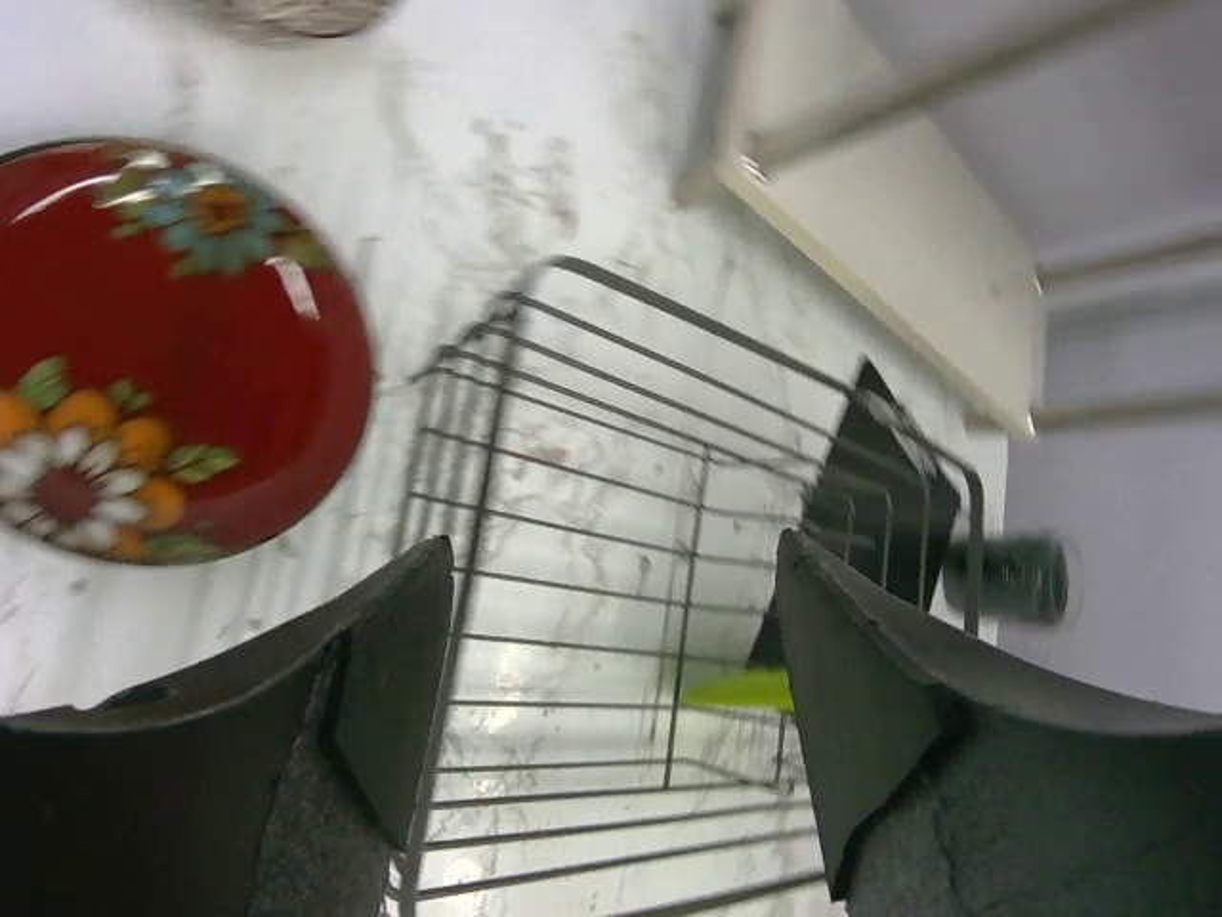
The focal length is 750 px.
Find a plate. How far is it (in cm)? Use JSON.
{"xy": [188, 373], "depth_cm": 29.5}
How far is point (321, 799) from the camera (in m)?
0.083
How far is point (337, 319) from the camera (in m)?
0.325
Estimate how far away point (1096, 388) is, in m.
0.867
